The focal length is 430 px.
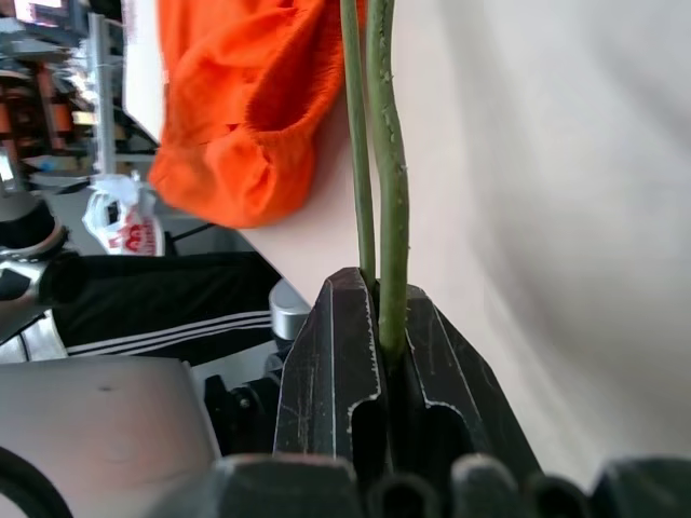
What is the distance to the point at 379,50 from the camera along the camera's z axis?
2.81 inches

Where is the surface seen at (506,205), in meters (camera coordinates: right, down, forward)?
(0.054, -0.017, 0.136)

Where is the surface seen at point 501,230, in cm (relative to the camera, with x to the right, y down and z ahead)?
(5.3, -0.9, 13.9)

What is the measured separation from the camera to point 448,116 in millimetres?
153

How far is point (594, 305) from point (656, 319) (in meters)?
0.01

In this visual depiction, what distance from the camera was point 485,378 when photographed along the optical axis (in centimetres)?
6.3

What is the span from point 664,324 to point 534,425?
0.166ft

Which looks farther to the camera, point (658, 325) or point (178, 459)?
point (178, 459)

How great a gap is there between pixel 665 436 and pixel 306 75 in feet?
0.62

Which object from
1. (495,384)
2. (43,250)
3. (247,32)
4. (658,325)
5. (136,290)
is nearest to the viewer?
(495,384)

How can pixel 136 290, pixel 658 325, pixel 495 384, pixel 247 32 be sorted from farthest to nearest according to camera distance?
pixel 136 290 > pixel 247 32 > pixel 658 325 > pixel 495 384

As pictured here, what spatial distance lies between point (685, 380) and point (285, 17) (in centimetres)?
20.8

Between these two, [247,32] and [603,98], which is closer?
[603,98]

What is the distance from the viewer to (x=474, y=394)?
60 millimetres

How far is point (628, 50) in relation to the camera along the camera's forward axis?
0.345ft

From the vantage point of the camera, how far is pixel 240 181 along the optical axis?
0.762 ft

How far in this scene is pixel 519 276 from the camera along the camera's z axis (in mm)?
135

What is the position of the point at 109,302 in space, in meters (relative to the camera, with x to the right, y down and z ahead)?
(-0.453, 0.087, 0.832)

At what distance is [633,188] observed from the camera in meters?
0.11

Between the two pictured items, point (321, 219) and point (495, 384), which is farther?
point (321, 219)

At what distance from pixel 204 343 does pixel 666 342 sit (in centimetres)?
88.4

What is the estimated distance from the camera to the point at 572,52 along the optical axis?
0.12m

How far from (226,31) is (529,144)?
17.8 centimetres
